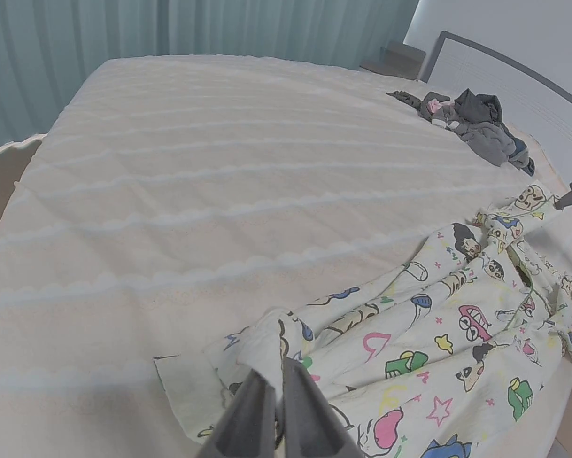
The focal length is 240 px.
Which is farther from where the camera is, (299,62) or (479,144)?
(299,62)

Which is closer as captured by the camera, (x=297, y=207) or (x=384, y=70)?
(x=297, y=207)

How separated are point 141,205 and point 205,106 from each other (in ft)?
1.053

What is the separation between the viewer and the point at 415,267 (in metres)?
0.227

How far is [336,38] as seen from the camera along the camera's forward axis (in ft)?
4.425

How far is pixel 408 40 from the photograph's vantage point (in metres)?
1.540

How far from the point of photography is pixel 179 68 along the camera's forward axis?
0.681 metres

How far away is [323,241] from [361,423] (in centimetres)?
17.4

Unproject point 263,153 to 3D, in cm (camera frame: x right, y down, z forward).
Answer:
(-3.5, -11.5, 36.4)

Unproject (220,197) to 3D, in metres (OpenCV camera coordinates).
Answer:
(-0.077, -0.037, 0.279)

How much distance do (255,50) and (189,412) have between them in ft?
5.235

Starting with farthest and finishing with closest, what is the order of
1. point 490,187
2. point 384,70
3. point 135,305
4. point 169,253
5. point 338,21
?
point 384,70, point 338,21, point 490,187, point 169,253, point 135,305

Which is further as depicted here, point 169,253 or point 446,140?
point 446,140

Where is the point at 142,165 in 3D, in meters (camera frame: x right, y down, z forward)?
(-0.198, -0.089, 0.299)

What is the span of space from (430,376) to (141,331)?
22.3 centimetres

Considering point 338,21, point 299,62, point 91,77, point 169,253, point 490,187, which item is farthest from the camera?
point 338,21

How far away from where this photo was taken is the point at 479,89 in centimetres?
118.4

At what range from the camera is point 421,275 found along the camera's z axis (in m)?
0.221

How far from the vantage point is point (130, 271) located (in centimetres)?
19.1

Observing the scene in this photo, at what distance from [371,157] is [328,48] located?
1.438 metres

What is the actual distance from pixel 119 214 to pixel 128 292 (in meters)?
0.101

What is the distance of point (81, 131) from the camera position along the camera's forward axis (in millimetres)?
345

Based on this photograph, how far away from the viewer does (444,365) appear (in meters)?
0.158
